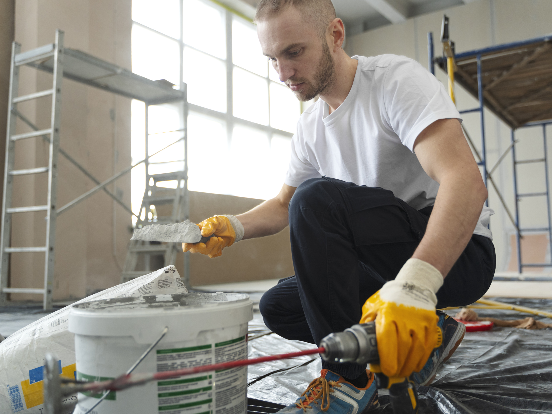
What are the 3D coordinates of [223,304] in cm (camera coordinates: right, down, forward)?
(-8, 16, 71)

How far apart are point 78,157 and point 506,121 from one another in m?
4.36

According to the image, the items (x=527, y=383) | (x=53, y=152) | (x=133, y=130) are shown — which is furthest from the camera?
(x=133, y=130)

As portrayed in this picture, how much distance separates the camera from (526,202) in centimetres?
629

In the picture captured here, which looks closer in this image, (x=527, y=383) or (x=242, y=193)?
(x=527, y=383)

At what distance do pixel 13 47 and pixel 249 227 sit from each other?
2877 mm

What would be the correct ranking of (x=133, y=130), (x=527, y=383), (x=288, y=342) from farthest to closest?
1. (x=133, y=130)
2. (x=288, y=342)
3. (x=527, y=383)

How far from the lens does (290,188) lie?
4.89ft

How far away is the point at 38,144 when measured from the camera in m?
3.45

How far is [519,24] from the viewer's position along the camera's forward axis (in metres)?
6.43

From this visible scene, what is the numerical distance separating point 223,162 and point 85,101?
195 cm

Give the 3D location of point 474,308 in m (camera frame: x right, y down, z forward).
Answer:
(1.08, 0.55, 2.42)

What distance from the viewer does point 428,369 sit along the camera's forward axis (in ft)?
3.63

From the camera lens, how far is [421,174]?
1196 mm

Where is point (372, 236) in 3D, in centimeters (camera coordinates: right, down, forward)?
(21, 6, 97)

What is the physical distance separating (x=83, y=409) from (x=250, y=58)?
5.86 m

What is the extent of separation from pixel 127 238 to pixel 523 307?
3300 millimetres

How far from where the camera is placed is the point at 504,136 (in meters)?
6.42

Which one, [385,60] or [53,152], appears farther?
[53,152]

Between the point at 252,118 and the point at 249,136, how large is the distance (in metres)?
0.26

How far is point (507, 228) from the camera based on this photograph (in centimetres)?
638

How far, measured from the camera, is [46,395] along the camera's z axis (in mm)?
543

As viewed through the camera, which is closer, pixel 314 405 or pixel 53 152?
pixel 314 405
